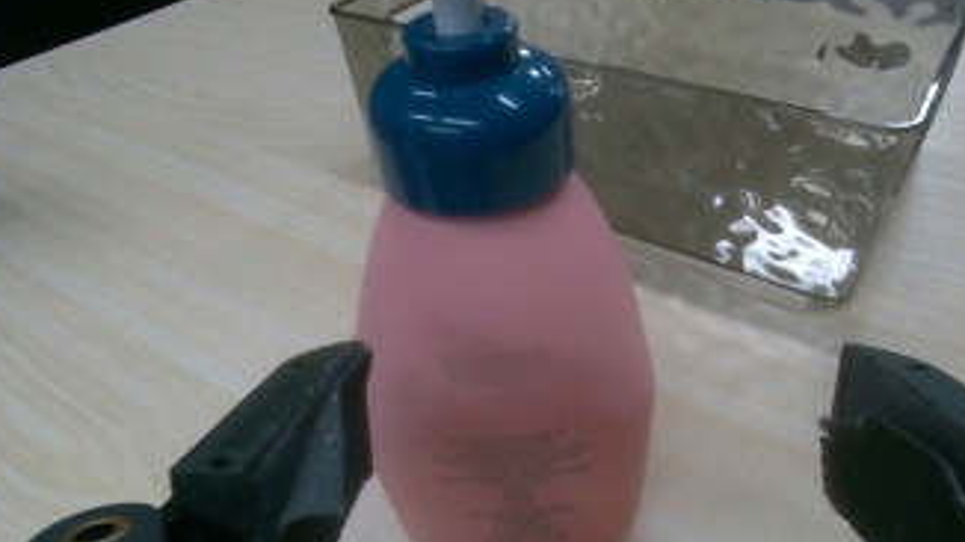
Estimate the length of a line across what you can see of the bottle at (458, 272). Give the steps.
Real size ≈ 5.4 cm
Opposite edges: (362, 284), (621, 253)
Apparent size = √((621 - 362)² + (284 - 253)²) = 261 px
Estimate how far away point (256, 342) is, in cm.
25.8
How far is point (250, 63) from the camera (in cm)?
46.0
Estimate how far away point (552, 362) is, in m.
0.13
